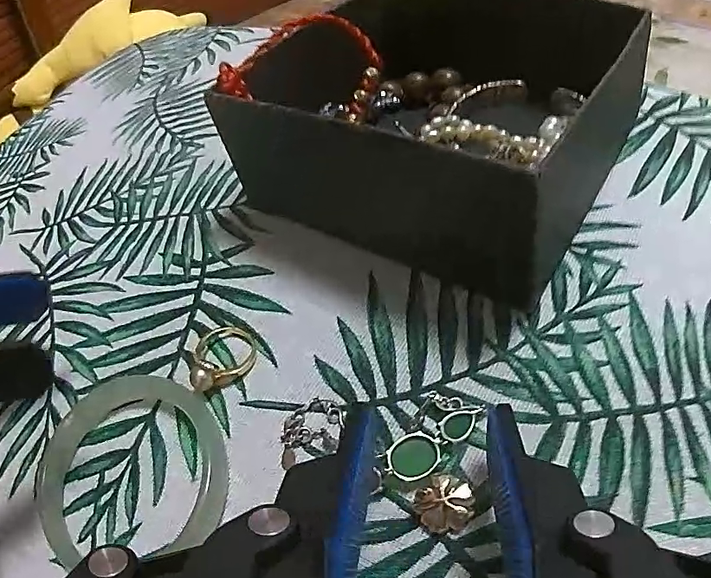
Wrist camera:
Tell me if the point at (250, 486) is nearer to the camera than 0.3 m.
Yes.
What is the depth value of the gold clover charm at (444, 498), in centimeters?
12.9 cm from the camera.
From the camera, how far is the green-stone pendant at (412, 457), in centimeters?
It's roughly 13.9 cm from the lens.
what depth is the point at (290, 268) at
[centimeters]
19.5 cm or so.
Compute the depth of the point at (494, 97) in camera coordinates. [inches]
The camera is 8.1 in from the point at (494, 97).
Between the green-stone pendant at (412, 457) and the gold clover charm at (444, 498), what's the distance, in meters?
0.015 m
